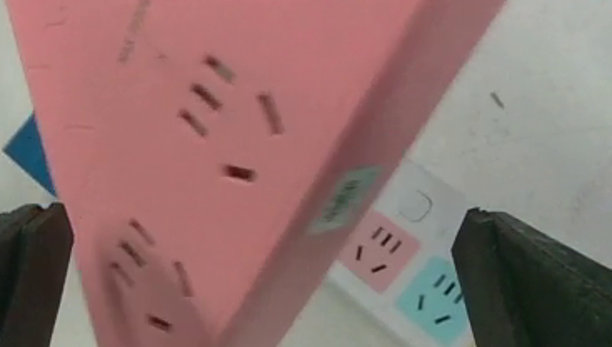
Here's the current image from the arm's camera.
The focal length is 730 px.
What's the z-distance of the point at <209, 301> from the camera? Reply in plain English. 13.9 centimetres from the camera.
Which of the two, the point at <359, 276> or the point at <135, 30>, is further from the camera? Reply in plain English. It would be the point at <359, 276>.
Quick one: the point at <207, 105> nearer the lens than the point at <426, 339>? yep
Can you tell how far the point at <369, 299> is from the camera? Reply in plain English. I'd estimate 37.5 centimetres.
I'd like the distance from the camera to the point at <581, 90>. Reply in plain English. The point at <581, 90> sits about 41.8 centimetres away.
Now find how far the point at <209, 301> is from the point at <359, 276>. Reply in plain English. That's roughly 24.8 centimetres.
